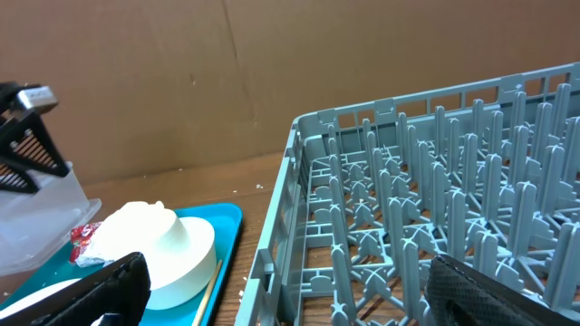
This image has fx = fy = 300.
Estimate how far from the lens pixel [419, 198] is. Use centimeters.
39.3 cm
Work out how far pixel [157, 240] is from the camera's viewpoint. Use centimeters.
30.4 cm
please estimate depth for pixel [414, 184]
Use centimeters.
43.9 cm
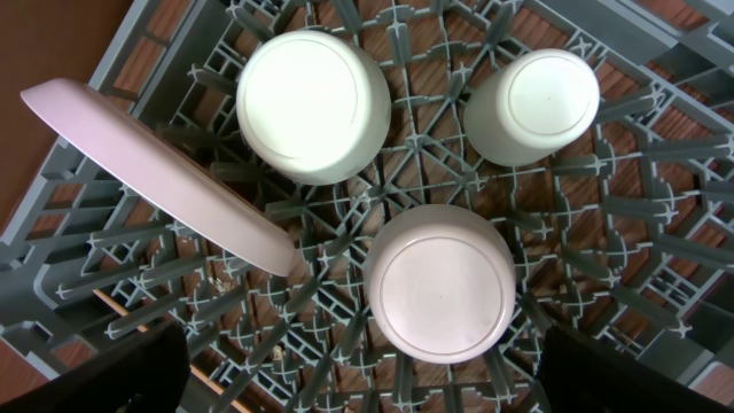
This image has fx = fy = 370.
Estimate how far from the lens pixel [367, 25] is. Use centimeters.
32.3 cm
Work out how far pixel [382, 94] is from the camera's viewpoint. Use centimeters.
28.1 cm
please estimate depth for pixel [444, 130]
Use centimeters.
32.3 cm
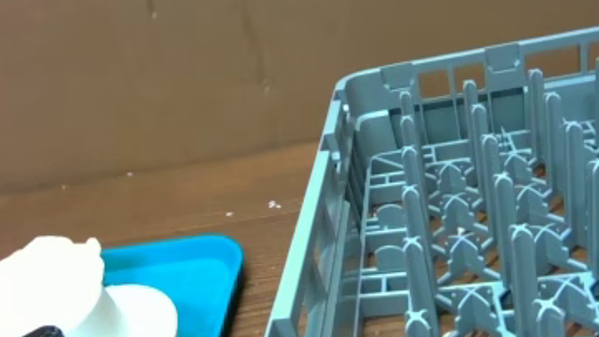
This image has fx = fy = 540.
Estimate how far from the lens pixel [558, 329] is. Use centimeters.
21.6 cm
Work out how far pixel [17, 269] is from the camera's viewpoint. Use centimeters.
32.9 cm
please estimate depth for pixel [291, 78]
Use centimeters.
61.3 cm
